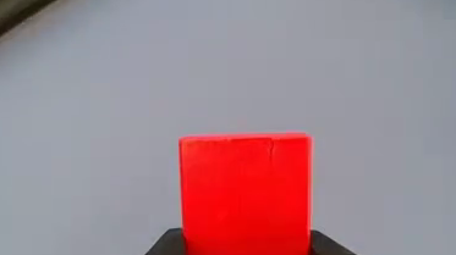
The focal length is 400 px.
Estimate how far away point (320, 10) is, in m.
0.277
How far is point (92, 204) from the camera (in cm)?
22.8
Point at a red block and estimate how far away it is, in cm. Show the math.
Position in the image: (245, 170)
Edge pixels: (187, 253), (307, 253)
Size in the image = 307 - 187 = 120 px
Actual size ~ 2.8 cm
Distance = focal length * actual size / size in the image = 400 * 2.8 / 120 = 9.3 cm
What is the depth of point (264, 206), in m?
0.092
